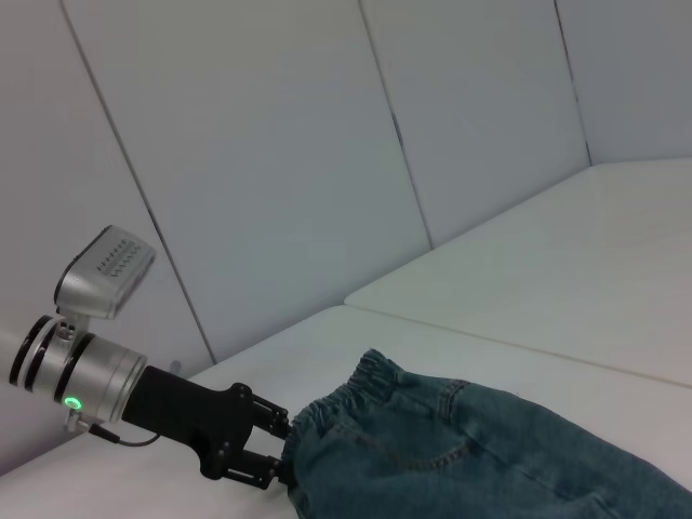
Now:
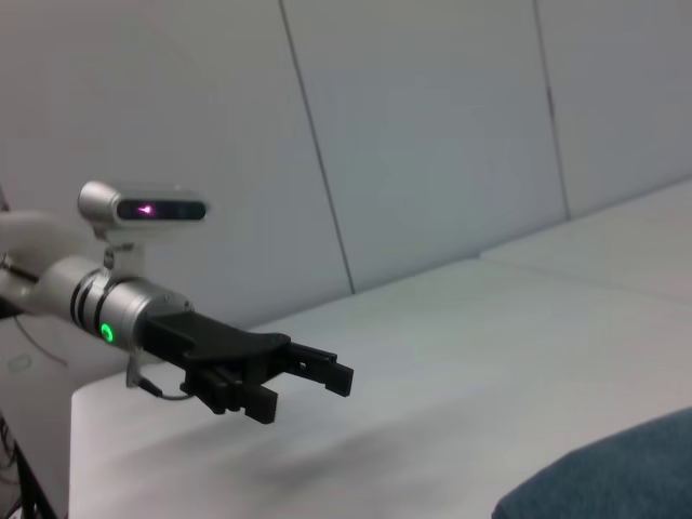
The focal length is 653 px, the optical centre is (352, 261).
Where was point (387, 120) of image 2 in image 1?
[224, 172]
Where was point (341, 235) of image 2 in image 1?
[190, 303]
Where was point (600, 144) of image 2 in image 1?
[453, 166]
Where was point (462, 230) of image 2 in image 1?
[324, 275]
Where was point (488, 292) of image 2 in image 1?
[350, 350]
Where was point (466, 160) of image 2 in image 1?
[317, 202]
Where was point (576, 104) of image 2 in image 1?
[423, 129]
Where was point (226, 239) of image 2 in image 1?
hidden
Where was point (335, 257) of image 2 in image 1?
[187, 328]
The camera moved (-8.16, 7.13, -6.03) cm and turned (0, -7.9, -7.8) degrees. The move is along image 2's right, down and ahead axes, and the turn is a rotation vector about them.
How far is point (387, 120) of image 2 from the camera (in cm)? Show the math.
Match in image 1: (224, 172)
Lens distortion: small
With the camera's turn undone = (224, 172) rotated by (0, 7.9, 7.8) degrees = (328, 163)
Parallax in x = 328 - 387 = -59 px
Pixels from centre = 328 - 352 = -24 px
Depth = (focal length * move right - pixels from centre * move ahead) / parallax = (653 * (-8.16) - (-24) * (-6.03)) / (-59) = (-5328.48 - 144.72) / (-59) = -5473.2 / (-59) = 92.8 cm
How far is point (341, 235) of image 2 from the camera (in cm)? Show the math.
Match in image 1: (190, 303)
Lens distortion: small
With the camera's turn undone = (190, 303) rotated by (0, 7.9, 7.8) degrees = (279, 286)
Parallax in x = 279 - 341 = -62 px
Pixels from centre = 279 - 352 = -73 px
Depth = (focal length * move right - pixels from centre * move ahead) / parallax = (653 * (-8.16) - (-73) * (-6.03)) / (-62) = (-5328.48 - 440.19) / (-62) = -5768.67 / (-62) = 93.0 cm
